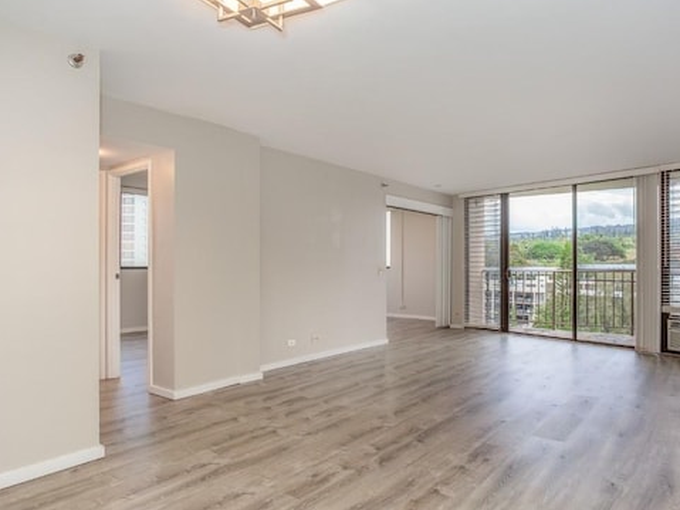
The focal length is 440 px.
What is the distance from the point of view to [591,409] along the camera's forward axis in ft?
10.7

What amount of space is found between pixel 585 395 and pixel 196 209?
3750 millimetres

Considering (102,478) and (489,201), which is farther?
(489,201)

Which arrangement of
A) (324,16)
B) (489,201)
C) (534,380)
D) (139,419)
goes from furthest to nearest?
(489,201), (534,380), (139,419), (324,16)

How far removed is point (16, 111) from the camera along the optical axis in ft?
8.46

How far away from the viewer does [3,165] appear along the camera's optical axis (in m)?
2.53

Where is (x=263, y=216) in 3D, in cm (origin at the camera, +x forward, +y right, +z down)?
(484, -79, -40)

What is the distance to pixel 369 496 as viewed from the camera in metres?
2.14

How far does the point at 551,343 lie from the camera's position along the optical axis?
601 centimetres

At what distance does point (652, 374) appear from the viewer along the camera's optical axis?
4263 millimetres

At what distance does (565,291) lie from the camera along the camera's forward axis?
258 inches

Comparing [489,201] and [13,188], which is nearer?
[13,188]

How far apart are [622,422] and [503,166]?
344 cm

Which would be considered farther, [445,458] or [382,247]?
[382,247]

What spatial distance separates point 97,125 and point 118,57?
1.48 ft

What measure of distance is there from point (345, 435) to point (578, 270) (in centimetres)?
487

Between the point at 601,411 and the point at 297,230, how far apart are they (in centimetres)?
351

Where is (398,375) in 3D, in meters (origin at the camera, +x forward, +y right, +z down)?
(4.49, 0.61, 1.24)

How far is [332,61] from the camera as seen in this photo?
9.21ft

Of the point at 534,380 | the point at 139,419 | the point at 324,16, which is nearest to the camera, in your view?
the point at 324,16

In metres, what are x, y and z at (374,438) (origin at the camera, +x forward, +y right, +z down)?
(2.87, 0.23, 1.20)

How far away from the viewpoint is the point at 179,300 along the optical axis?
3958mm

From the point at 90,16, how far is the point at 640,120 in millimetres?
4042
